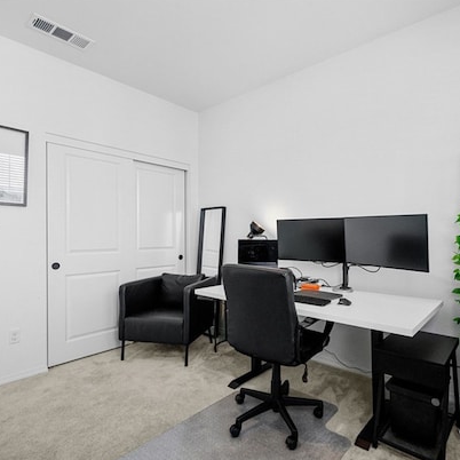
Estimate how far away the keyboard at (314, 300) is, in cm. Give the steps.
Edges: (293, 296), (329, 303)
Physical size ≈ 24.0 cm
Size in the image = √((329 - 293)² + (303 - 296)²) = 37 px
Focal length ≈ 320 px
Distance = focal length · physical size / size in the image = 320 · 24.0 / 37 = 207.6 cm
